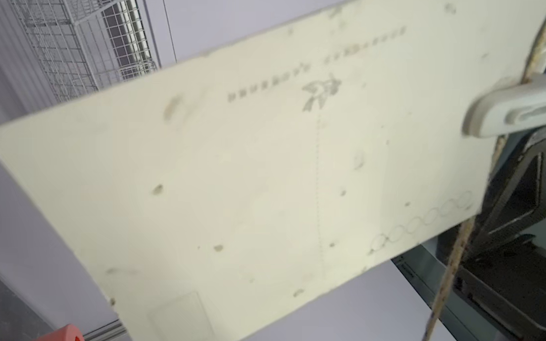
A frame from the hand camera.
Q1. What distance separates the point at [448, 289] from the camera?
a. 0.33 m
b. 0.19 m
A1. b.

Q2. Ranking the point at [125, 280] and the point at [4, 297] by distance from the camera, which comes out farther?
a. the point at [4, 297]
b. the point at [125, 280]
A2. a.

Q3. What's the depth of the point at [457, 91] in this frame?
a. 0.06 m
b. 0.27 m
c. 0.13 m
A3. c.

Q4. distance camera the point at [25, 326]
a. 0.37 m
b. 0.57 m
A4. b.

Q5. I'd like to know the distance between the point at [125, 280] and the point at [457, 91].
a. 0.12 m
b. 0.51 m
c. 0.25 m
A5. a.

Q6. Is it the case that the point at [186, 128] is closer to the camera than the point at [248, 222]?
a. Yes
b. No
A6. a.

